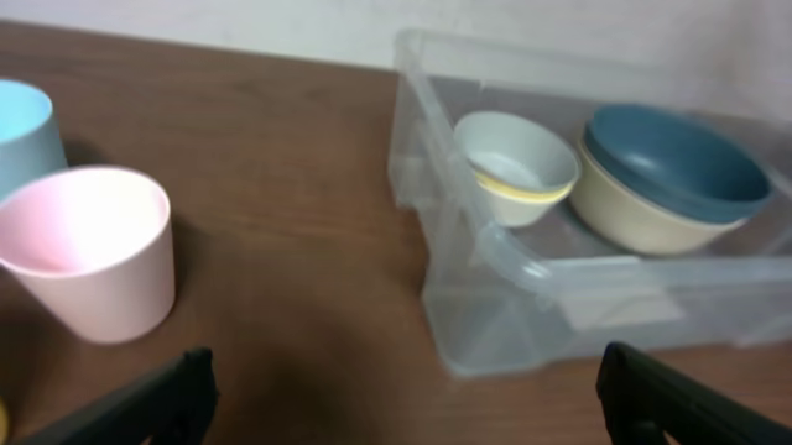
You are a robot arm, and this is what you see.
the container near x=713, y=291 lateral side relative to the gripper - Right
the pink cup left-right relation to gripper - Left
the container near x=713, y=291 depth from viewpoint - 0.22 m
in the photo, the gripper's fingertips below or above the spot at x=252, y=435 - Above
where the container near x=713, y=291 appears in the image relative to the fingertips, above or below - Above
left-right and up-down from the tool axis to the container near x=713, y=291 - Right 0.17 m, then down 0.06 m
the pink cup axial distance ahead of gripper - 0.14 m
